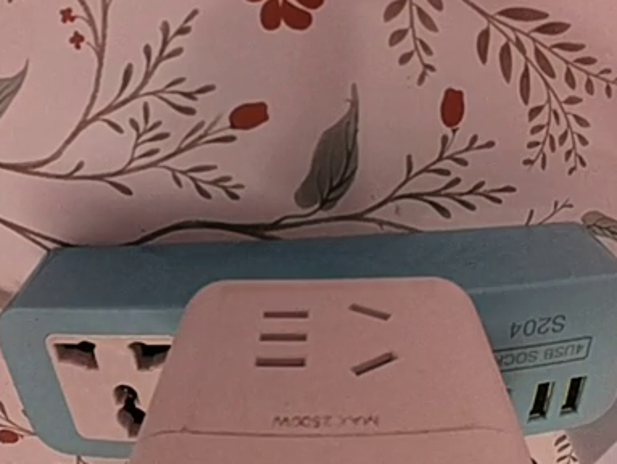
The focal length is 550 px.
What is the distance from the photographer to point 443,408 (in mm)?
72

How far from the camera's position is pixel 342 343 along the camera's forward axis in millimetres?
85

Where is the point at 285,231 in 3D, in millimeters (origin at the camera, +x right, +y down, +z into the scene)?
(-6, 0, 141)

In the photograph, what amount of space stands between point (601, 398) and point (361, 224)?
81mm

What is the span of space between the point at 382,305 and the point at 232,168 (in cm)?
5.7

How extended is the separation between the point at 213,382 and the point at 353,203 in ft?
0.233

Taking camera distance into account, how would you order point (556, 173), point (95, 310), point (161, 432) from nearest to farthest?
point (161, 432), point (95, 310), point (556, 173)

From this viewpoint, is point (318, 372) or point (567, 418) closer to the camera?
point (318, 372)

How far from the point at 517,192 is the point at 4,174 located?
0.138 metres

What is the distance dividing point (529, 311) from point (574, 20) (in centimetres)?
7.3

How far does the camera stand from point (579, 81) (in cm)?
12.6

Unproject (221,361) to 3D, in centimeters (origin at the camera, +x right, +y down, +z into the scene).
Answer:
(-1.3, 2.0, 8.3)

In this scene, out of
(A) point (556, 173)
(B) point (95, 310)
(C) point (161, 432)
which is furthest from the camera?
(A) point (556, 173)

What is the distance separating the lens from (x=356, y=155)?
0.133 meters

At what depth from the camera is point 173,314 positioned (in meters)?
0.115

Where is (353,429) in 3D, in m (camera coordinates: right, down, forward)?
(0.006, 0.026, 0.070)

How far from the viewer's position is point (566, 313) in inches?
4.59

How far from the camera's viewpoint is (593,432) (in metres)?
0.155

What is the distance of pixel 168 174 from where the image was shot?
0.134m

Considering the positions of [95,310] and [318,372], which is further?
[95,310]

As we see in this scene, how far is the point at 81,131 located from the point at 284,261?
0.060 meters

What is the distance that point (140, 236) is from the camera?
0.140 m

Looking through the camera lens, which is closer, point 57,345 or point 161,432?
point 161,432
